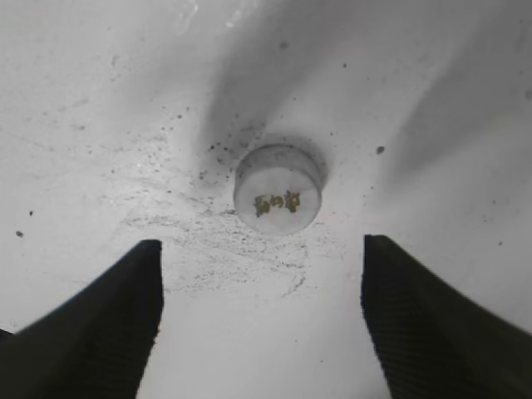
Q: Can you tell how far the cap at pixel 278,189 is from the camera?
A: 5.0 inches
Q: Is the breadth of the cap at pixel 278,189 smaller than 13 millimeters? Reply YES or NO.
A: NO
